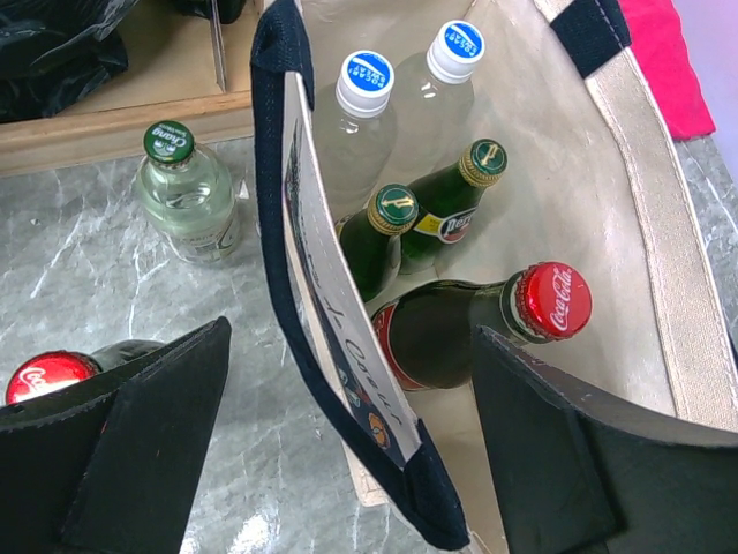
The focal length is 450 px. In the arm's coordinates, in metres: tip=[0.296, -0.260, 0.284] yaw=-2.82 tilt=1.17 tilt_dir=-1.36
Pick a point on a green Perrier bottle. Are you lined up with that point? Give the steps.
Green Perrier bottle: pixel (367, 233)
Going straight down, the gripper lands at: (301, 367)
Offset right in the picture ≈ 0.034 m
Offset up in the picture ≈ 0.083 m
Picture right, in the arm's axes = (cos(yaw), sin(yaw)) = (cos(-2.82), sin(-2.82)) = (-0.949, -0.316)
Picture up, in the arm's axes = (-sin(yaw), cos(yaw)) = (0.316, -0.949)
Move = offset right * picture right + offset up * picture up = 0.034 * (-0.949, -0.316) + 0.083 * (0.316, -0.949) = (-0.006, -0.090) m
Target = tip + move = (0.296, -0.260) + (-0.006, -0.090) = (0.290, -0.350) m
Length of the move = sqrt((-0.006)^2 + (-0.090)^2) = 0.090 m
Lined up (within 0.02 m)? 0.090 >= 0.02, so no
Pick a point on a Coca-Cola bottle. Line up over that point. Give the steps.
Coca-Cola bottle: pixel (542, 306)
Going straight down, the gripper lands at: (301, 367)
Offset right in the picture ≈ 0.064 m
Offset up in the picture ≈ 0.010 m
Picture right, in the arm's axes = (cos(yaw), sin(yaw)) = (cos(-2.82), sin(-2.82)) = (-0.949, -0.316)
Picture up, in the arm's axes = (-sin(yaw), cos(yaw)) = (0.316, -0.949)
Move = offset right * picture right + offset up * picture up = 0.064 * (-0.949, -0.316) + 0.010 * (0.316, -0.949) = (-0.058, -0.030) m
Target = tip + move = (0.296, -0.260) + (-0.058, -0.030) = (0.238, -0.290) m
Length of the move = sqrt((-0.058)^2 + (-0.030)^2) = 0.065 m
Lined up to begin with (within 0.02 m)? 0.065 >= 0.02, so no
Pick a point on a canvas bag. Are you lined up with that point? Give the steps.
Canvas bag: pixel (590, 196)
Going straight down, the gripper lands at: (301, 367)
Offset right in the picture ≈ 0.162 m
Offset up in the picture ≈ 0.102 m
Picture right, in the arm's axes = (cos(yaw), sin(yaw)) = (cos(-2.82), sin(-2.82)) = (-0.949, -0.316)
Picture up, in the arm's axes = (-sin(yaw), cos(yaw)) = (0.316, -0.949)
Move = offset right * picture right + offset up * picture up = 0.162 * (-0.949, -0.316) + 0.102 * (0.316, -0.949) = (-0.122, -0.148) m
Target = tip + move = (0.296, -0.260) + (-0.122, -0.148) = (0.174, -0.408) m
Length of the move = sqrt((-0.122)^2 + (-0.148)^2) = 0.192 m
Lined up (within 0.02 m)? 0.192 >= 0.02, so no
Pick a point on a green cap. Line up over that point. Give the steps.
Green cap: pixel (167, 139)
Going straight down, the gripper lands at: (301, 367)
Offset right in the picture ≈ -0.087 m
Offset up in the picture ≈ 0.122 m
Picture right, in the arm's axes = (cos(yaw), sin(yaw)) = (cos(-2.82), sin(-2.82)) = (-0.949, -0.316)
Picture up, in the arm's axes = (-sin(yaw), cos(yaw)) = (0.316, -0.949)
Move = offset right * picture right + offset up * picture up = -0.087 * (-0.949, -0.316) + 0.122 * (0.316, -0.949) = (0.121, -0.088) m
Target = tip + move = (0.296, -0.260) + (0.121, -0.088) = (0.417, -0.348) m
Length of the move = sqrt(0.121^2 + (-0.088)^2) = 0.150 m
Lined up to begin with (within 0.02 m)? 0.150 >= 0.02, so no
